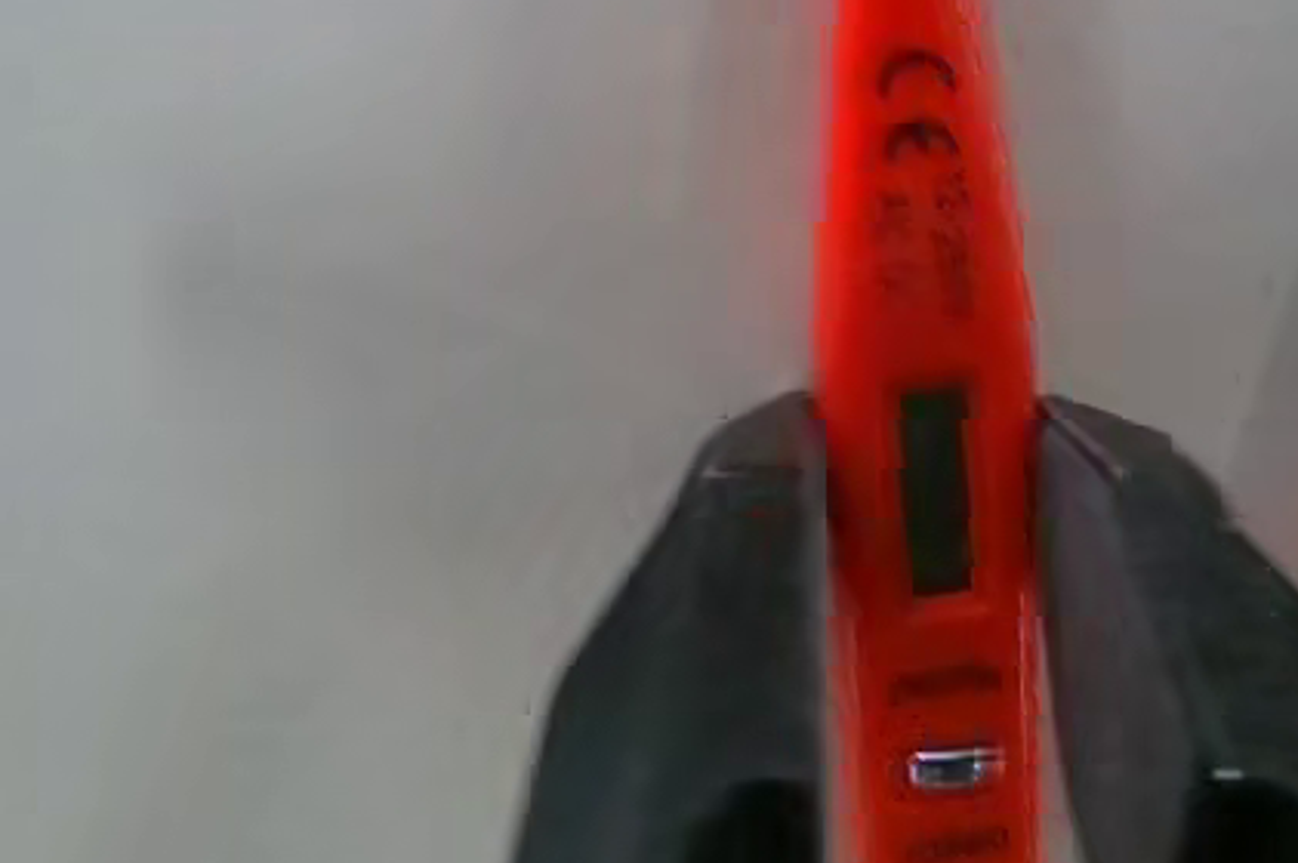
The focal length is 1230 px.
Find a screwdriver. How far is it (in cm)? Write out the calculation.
Position in the image: (926, 386)
Opposite edges: (814, 305), (1027, 304)
Span in pixels = √((1027 - 814)² + (305 - 304)²) = 213 px
Physical span ≈ 1.6 cm
Depth = focal length · physical span / span in pixels = 1230 · 1.6 / 213 = 9.2 cm
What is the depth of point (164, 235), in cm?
9.3
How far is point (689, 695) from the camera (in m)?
0.064
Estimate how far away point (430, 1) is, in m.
0.090
